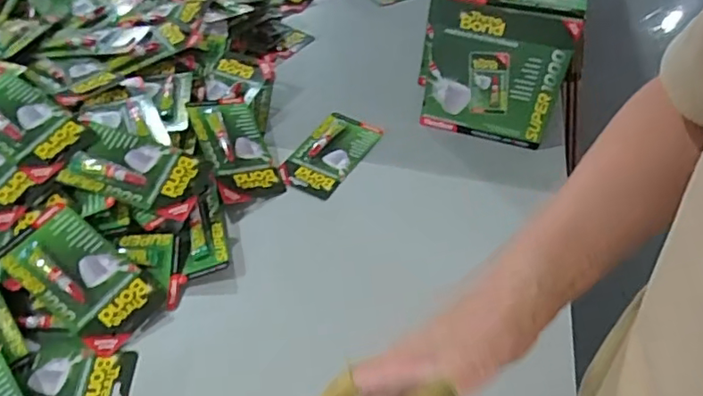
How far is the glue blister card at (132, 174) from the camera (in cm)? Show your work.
Opposite edges: (77, 152), (201, 192)
Real size ≈ 14.8 cm
Size in pixels = √((201 - 77)² + (192 - 152)²) = 130 px
Focal length ≈ 570 px
Distance = focal length · real size / size in pixels = 570 · 14.8 / 130 = 64.9 cm
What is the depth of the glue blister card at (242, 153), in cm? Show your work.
Opposite edges: (214, 103), (255, 199)
Real size ≈ 13.4 cm
Size in pixels = √((255 - 214)² + (199 - 103)²) = 104 px
Distance = focal length · real size / size in pixels = 570 · 13.4 / 104 = 73.4 cm
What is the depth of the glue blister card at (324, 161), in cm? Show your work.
Opposite edges: (358, 121), (297, 189)
Real size ≈ 12.5 cm
Size in pixels = √((358 - 297)² + (189 - 121)²) = 91 px
Distance = focal length · real size / size in pixels = 570 · 12.5 / 91 = 78.3 cm
